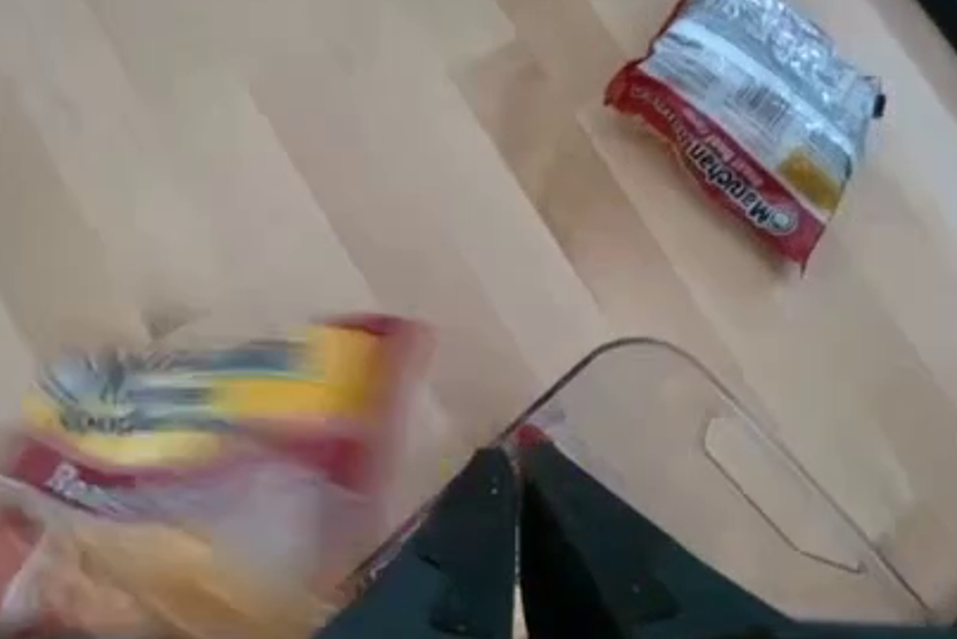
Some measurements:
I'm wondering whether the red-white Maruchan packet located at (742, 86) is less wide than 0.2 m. Yes
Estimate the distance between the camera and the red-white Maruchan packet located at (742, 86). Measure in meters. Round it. Approximately 0.36 m
